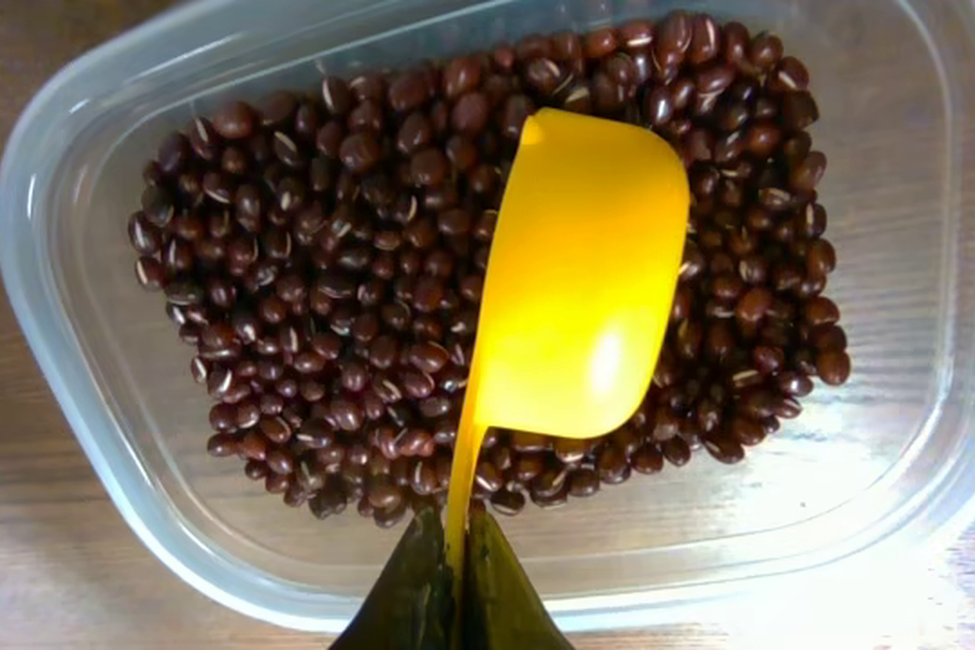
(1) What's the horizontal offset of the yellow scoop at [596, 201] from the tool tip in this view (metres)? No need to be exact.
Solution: Close to 0.02 m to the right.
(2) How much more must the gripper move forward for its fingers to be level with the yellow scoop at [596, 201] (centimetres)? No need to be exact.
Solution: Approx. 2 cm.
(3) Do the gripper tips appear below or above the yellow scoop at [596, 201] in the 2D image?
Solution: In the 2D image, the gripper tips are below the yellow scoop at [596, 201].
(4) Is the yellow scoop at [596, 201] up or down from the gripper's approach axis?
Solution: It's up.
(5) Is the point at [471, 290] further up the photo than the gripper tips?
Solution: Yes.
